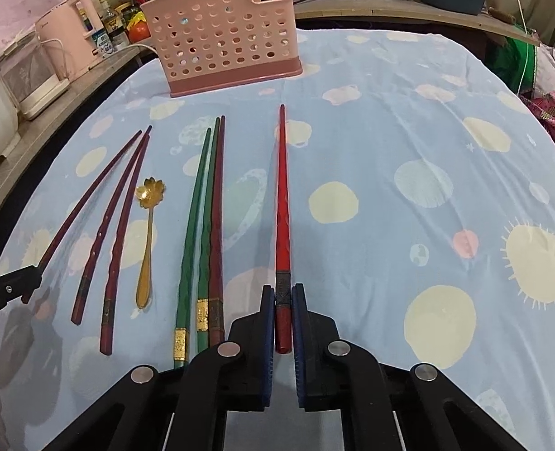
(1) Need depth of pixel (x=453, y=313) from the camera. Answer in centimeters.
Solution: 12.9 centimeters
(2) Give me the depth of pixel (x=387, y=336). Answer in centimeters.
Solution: 13.1 centimeters
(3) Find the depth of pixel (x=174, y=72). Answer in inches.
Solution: 12.6 inches
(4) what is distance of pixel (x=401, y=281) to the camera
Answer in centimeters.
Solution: 14.7 centimeters
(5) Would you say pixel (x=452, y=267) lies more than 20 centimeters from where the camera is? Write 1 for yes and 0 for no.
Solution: 0
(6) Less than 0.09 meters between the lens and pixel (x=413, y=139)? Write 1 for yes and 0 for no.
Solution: 0
